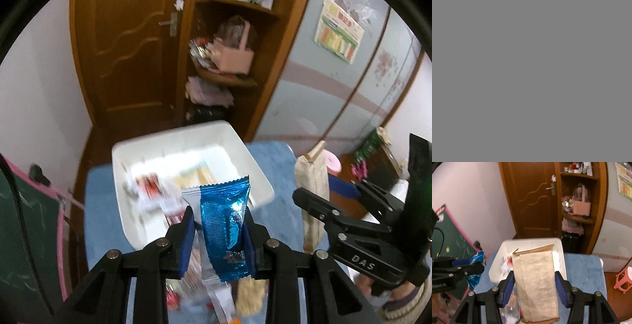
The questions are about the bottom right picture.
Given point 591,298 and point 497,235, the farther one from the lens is point 497,235.
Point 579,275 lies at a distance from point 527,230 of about 144 cm.
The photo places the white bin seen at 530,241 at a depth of 45 cm.
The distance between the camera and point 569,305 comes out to 5 cm.
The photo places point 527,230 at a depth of 168 cm.
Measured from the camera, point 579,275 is 33 cm away.
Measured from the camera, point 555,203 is 117 cm away.
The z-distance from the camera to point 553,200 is 115 cm.
